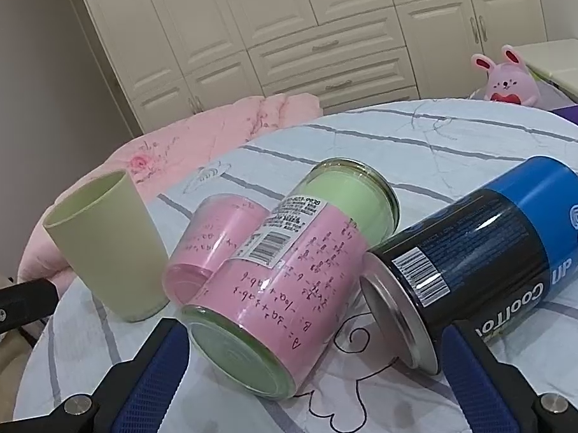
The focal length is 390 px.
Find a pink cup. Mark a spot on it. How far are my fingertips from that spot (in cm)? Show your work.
Where the fingertips would meet: at (316, 332), depth ≈ 12.9 cm
Pink cup: at (222, 222), depth ≈ 24.8 cm
Forward = object depth − fingertip depth = 24.8 − 12.9 = 11.9 cm
Right of the fingertips ≈ -5.9 cm
Down from the fingertips ≈ -3.8 cm
Straight-line distance = √(forward² + right² + down²) = √(11.9² + (-5.9)² + (-3.8)²) = 13.8 cm
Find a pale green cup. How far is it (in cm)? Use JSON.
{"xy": [102, 227], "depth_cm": 24.0}
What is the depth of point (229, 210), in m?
0.26
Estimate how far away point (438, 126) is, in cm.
38.3
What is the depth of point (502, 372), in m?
0.08
